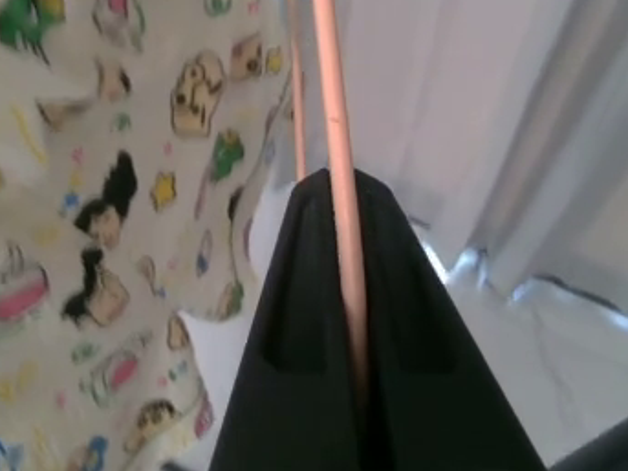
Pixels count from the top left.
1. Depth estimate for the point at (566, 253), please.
About 1.21 m
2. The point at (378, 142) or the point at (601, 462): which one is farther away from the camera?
The point at (378, 142)
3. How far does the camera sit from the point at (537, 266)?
About 1.21 m
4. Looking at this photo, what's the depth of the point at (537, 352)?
About 1.21 m
